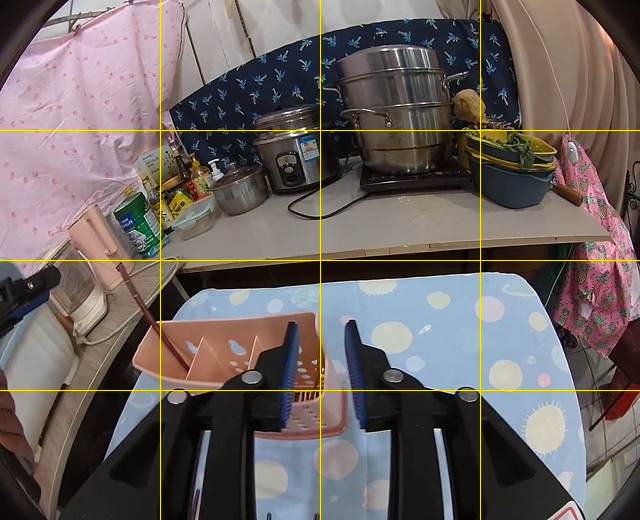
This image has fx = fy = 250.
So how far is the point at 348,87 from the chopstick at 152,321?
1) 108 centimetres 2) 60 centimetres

2)

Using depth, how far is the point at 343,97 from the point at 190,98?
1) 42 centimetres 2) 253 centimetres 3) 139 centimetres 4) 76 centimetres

4)

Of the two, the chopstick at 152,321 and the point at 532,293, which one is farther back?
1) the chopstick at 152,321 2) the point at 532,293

2)

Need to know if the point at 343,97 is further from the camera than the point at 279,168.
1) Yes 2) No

2)

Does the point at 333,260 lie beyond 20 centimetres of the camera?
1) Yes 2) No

1)

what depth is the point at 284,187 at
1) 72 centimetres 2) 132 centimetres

1)

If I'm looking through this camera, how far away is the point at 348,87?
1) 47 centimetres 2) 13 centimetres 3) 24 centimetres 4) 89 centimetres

1)

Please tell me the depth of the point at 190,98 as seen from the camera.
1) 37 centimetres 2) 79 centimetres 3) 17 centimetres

2)

